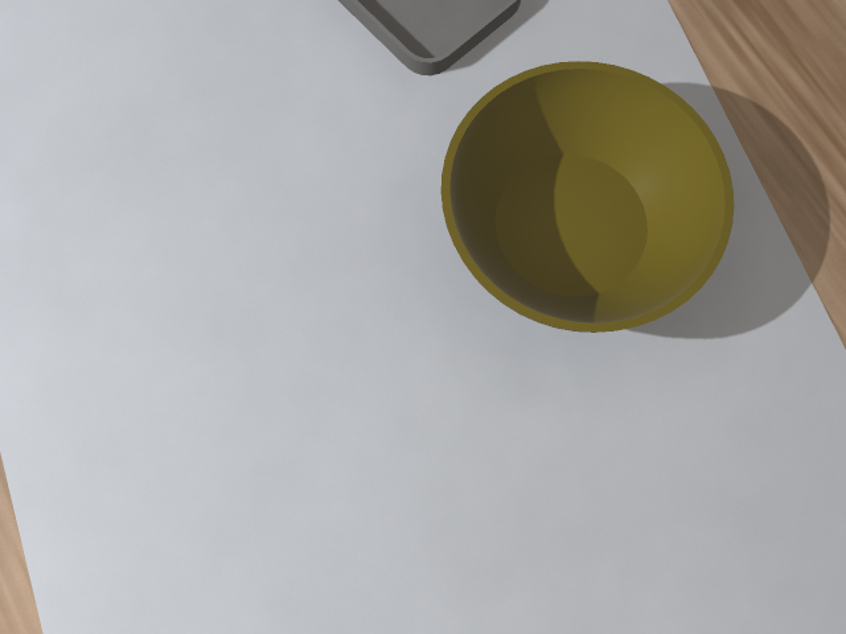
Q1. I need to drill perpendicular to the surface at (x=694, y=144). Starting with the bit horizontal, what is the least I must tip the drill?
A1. 20°

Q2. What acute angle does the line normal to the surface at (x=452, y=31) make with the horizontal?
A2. 90°

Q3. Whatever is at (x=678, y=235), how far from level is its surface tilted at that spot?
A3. 54°

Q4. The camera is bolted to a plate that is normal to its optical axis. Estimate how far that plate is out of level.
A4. 16°

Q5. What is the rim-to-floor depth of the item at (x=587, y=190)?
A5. 3.3 cm

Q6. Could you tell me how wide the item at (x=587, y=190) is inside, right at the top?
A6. 10.0 cm

